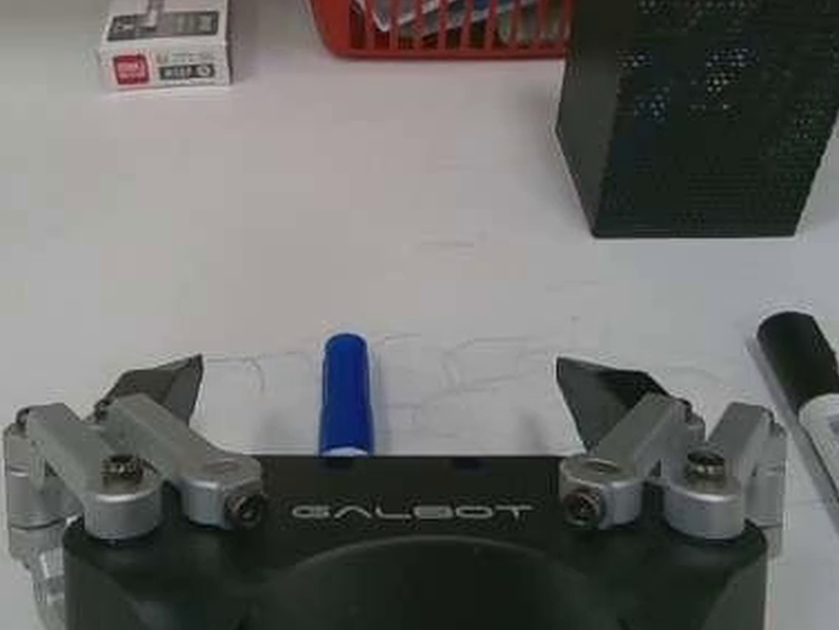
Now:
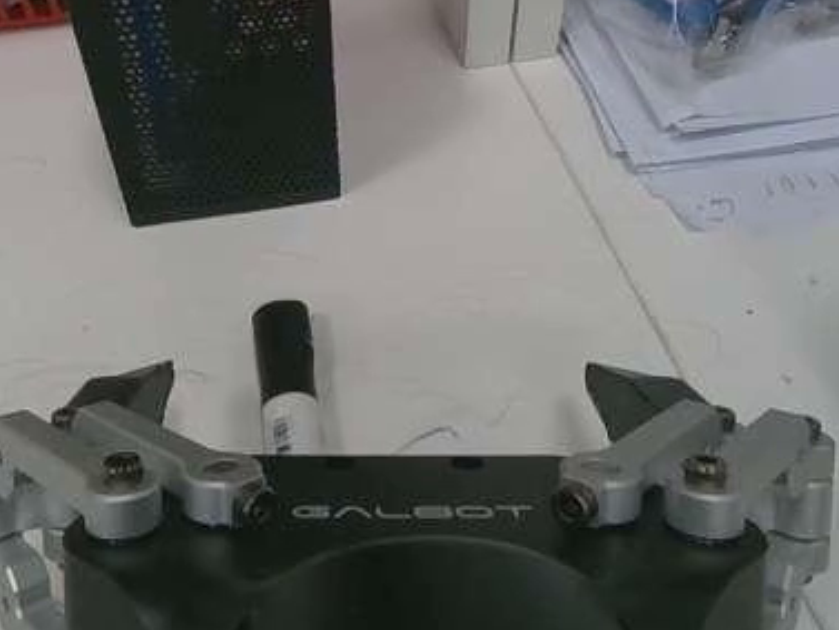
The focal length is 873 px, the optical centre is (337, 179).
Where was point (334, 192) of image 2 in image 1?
[790, 231]
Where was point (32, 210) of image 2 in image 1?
[485, 212]
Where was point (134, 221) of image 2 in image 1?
[595, 233]
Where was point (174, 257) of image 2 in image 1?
[641, 268]
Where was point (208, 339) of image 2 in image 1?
[700, 344]
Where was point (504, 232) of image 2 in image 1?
out of view
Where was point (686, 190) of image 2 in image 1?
out of view
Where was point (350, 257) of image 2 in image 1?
[821, 290]
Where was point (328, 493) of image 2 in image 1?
on the gripper
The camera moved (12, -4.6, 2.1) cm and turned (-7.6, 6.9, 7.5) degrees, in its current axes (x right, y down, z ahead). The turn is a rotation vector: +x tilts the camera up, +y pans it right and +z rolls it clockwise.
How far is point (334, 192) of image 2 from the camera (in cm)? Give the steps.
Same point in image 1: (790, 231)
Lens distortion: small
Without the rotation = (790, 231) rotated by (7.6, -6.9, -7.5) degrees = (661, 65)
Disparity in x = 661 − 334 = 327 px
Pixels from centre = 661 − 337 = 324 px
Depth = (focal length × move right − pixels from centre × move ahead) ÷ disparity = (873 × 12 − 324 × 2.1) ÷ 327 = (10476 − 680.4) ÷ 327 = 9795.6 ÷ 327 = 30.0 cm
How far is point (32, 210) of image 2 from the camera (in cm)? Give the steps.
Same point in image 1: (485, 212)
Lens distortion: small
Without the rotation = (485, 212) rotated by (7.6, -6.9, -7.5) degrees = (375, 84)
Disparity in x = 375 − 32 = 343 px
Pixels from centre = 375 − 337 = 38 px
Depth = (focal length × move right − pixels from centre × move ahead) ÷ disparity = (873 × 12 − 38 × 2.1) ÷ 343 = (10476 − 79.8) ÷ 343 = 10396.2 ÷ 343 = 30.3 cm
